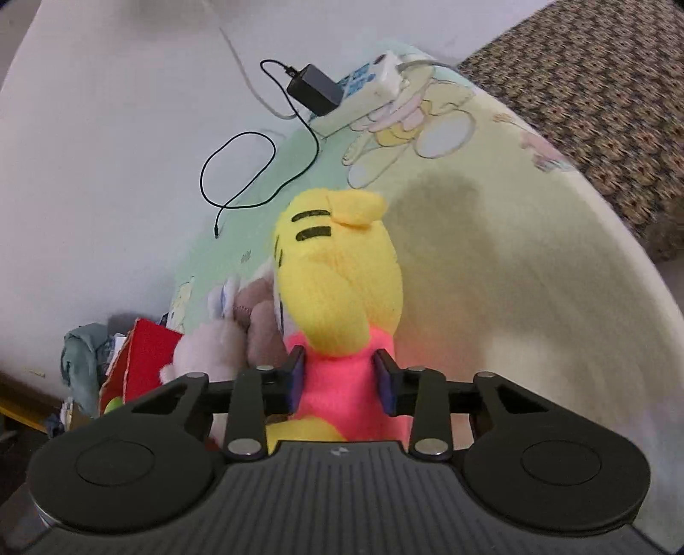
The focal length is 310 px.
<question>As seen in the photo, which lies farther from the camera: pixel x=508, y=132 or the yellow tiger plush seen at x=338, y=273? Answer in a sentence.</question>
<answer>Pixel x=508, y=132 is the farther one.</answer>
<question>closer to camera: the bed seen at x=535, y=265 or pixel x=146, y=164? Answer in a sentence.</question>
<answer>Pretty sure it's the bed seen at x=535, y=265.</answer>
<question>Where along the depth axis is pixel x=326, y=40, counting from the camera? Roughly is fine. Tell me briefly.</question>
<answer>Approximately 435 mm.</answer>
